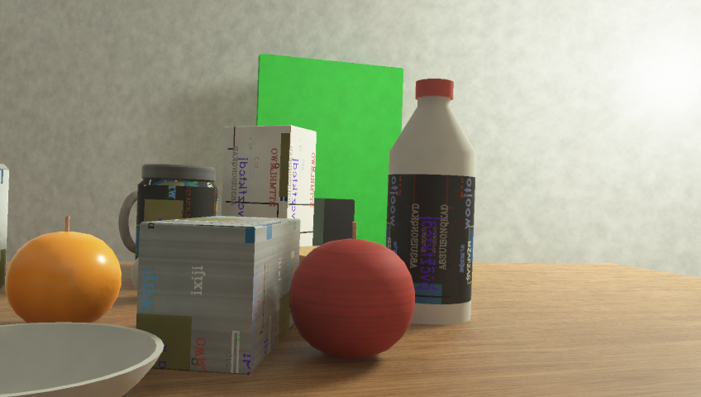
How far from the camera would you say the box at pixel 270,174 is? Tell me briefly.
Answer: 0.67 m or so.
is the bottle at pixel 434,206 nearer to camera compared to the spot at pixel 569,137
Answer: Yep
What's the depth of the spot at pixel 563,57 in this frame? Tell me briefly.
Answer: 2.42 m.
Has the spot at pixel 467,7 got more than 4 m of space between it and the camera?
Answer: Nope
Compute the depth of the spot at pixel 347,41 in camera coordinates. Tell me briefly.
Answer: Around 2.81 m.
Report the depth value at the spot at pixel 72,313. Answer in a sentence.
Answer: That's 0.36 m.
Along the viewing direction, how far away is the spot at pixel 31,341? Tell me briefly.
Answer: 0.28 m from the camera.
